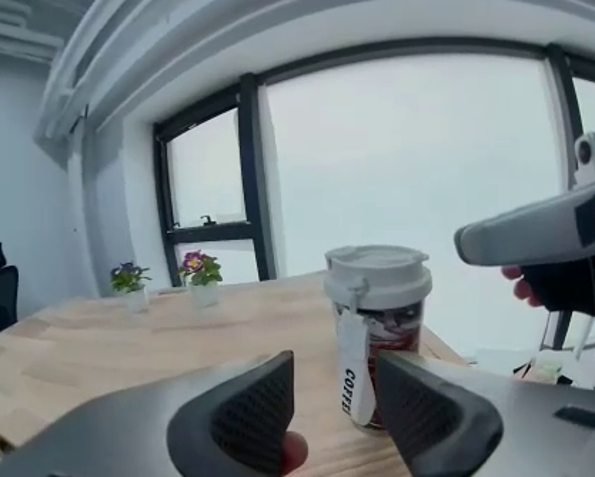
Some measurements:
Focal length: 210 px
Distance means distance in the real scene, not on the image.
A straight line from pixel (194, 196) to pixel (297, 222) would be 836 millimetres long.
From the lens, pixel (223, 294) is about 660 millimetres away.
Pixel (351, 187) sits 1062 millimetres from the camera.
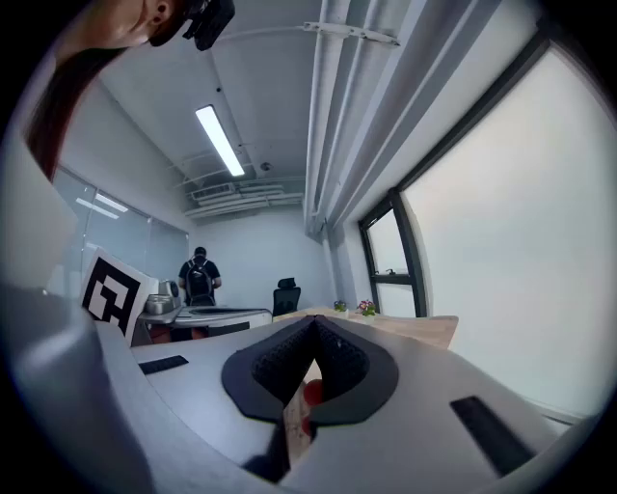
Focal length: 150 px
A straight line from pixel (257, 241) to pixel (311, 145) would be 2631 millimetres long.
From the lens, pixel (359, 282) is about 2060 millimetres away.
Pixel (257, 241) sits 3164 millimetres from the camera.
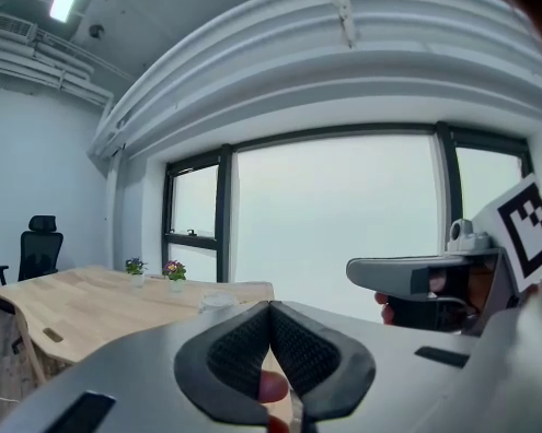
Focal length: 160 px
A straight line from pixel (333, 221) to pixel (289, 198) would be 364 millimetres long.
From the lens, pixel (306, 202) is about 1192 millimetres away.
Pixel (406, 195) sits 917 millimetres from the camera.
